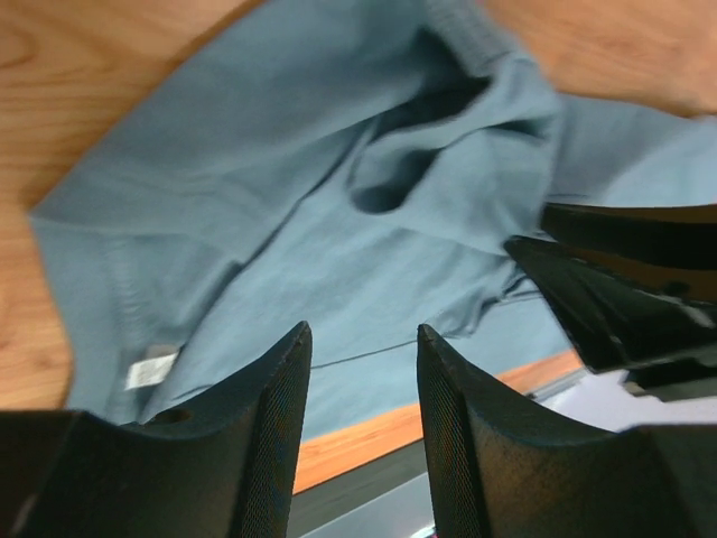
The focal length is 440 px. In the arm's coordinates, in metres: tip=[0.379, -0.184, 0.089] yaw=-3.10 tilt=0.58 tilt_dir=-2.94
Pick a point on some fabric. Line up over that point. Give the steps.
Fabric: at (334, 170)
Going straight down, the gripper lands at: (275, 223)
Error right in the picture ≈ 0.030 m
Error up in the picture ≈ 0.017 m
Picture right, in the arm's axes = (cos(yaw), sin(yaw)) = (cos(-3.10), sin(-3.10)) = (-0.999, -0.042)
Picture up, in the arm's axes = (-sin(yaw), cos(yaw)) = (0.042, -0.999)
Move = error right × picture right + error up × picture up = 0.030 × (-0.999, -0.042) + 0.017 × (0.042, -0.999) = (-0.029, -0.018) m
Target = tip + move = (0.379, -0.184) + (-0.029, -0.018) = (0.350, -0.202) m
Length of the move = √((-0.029)² + (-0.018)²) = 0.034 m
Lined up already (within 0.02 m)? 0.034 ≥ 0.02, so no
